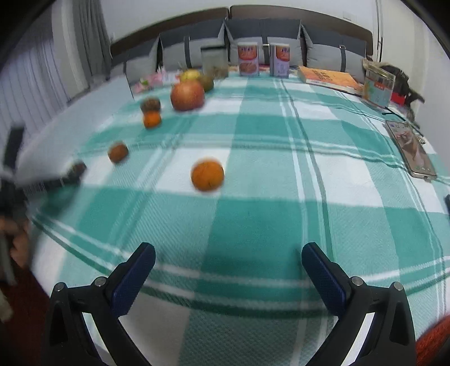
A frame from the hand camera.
farther one between the book at pixel (x=342, y=82) and the orange at pixel (x=207, y=173): the book
est. distance the book at pixel (x=342, y=82) to the jar at pixel (x=214, y=57): 41.7 cm
true width of the orange at pixel (x=207, y=173): 3.1 cm
the jar at pixel (x=214, y=57) depth: 41.5 cm
